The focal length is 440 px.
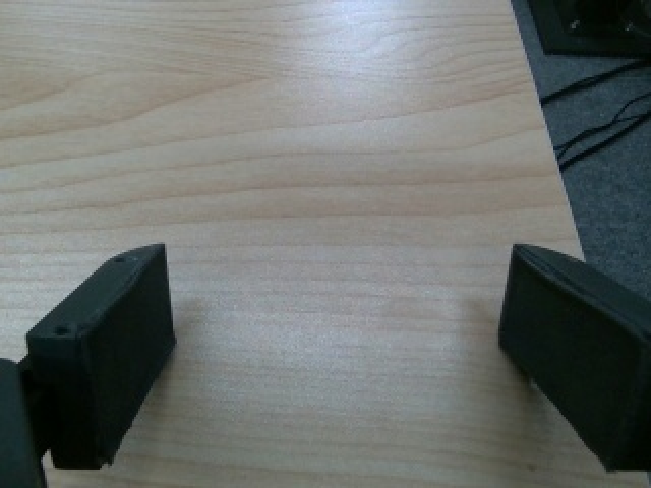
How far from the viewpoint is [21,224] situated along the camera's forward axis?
114 mm

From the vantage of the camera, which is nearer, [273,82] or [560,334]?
[560,334]

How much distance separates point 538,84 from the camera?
1.162m

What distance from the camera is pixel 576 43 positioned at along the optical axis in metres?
1.230

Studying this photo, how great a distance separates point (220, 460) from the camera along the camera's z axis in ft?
0.298

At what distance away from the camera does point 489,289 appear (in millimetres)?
113

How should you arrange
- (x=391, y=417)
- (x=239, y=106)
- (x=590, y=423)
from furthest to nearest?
(x=239, y=106) → (x=391, y=417) → (x=590, y=423)

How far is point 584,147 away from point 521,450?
1149 mm

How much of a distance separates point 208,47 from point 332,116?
0.053m

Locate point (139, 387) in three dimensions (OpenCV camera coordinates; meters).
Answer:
(-0.032, 0.025, 0.074)

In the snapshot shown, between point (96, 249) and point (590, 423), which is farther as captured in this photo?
point (96, 249)

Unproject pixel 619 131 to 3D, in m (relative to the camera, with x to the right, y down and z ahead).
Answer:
(0.699, -0.270, 1.090)

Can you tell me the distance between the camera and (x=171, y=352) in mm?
101

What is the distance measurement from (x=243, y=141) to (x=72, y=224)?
53 mm

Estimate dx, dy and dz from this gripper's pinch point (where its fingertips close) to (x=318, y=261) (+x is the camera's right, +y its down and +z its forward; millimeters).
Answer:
(-4, -2, 1)

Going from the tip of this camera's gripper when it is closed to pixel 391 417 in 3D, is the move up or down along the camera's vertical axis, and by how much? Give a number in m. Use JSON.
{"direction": "down", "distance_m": 0.031}

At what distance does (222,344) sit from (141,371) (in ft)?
0.095

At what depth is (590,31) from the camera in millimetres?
1258

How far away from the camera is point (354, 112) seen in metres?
0.139

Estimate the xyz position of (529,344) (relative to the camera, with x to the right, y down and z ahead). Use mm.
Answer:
(37, 18, 83)

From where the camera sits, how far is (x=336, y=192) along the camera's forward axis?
0.408 ft

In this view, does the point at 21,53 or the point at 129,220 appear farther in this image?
the point at 21,53

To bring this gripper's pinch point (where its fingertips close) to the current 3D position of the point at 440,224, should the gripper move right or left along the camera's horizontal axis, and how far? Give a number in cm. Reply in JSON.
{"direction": "right", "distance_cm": 2.9}

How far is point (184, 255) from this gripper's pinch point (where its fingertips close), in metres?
0.039

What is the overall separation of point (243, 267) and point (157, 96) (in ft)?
0.224

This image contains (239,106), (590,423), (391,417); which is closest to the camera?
(590,423)

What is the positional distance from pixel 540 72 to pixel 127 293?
1.342 m
